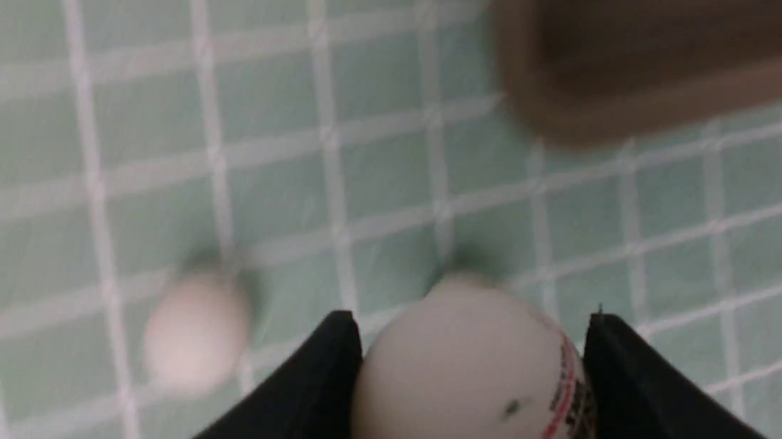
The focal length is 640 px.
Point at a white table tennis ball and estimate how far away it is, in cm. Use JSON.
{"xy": [197, 328], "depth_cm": 23.6}
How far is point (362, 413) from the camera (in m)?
0.094
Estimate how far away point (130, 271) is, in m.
0.250
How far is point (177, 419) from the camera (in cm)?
26.2
